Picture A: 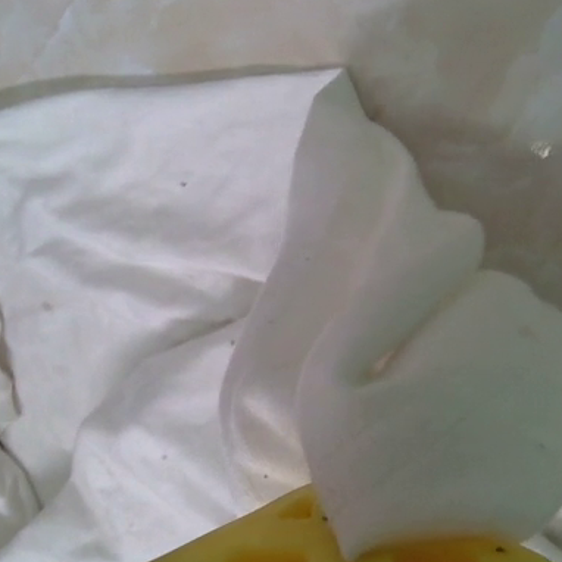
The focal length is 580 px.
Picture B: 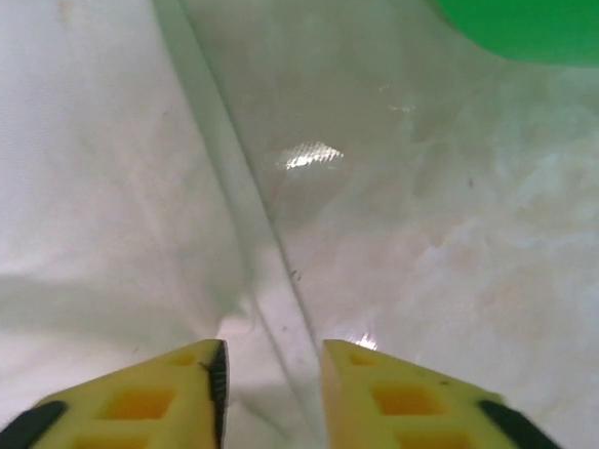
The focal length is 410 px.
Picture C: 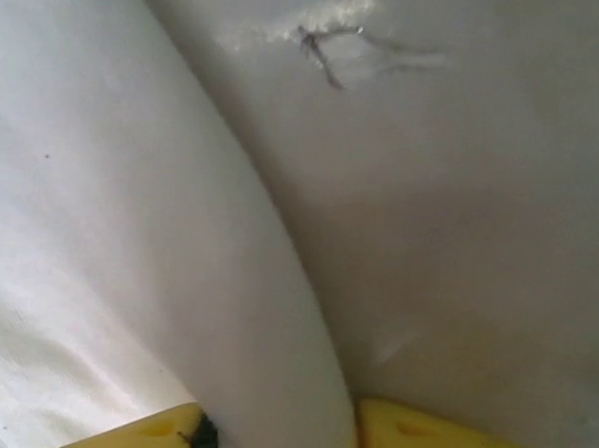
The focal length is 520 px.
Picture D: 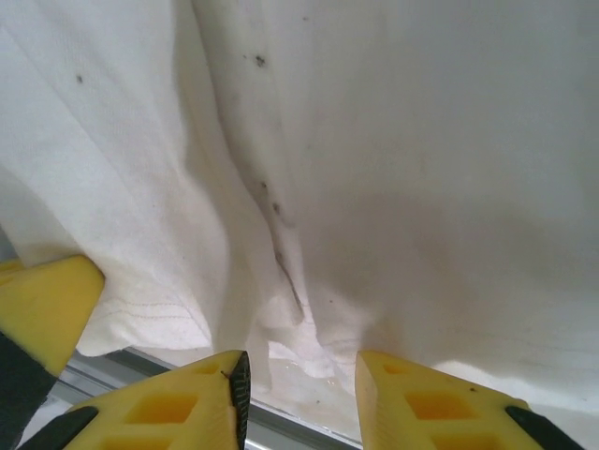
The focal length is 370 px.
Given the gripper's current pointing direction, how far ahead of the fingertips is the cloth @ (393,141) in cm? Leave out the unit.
0.8

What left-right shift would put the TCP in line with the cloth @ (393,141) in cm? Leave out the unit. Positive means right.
1.9

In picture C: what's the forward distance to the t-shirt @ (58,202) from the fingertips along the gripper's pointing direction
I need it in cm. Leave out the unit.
1.1

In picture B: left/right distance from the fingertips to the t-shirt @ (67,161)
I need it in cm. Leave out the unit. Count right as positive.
-5.7

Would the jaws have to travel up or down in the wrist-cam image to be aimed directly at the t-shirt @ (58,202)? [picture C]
up

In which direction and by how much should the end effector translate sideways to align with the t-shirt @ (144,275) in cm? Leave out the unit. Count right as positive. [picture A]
-9.7

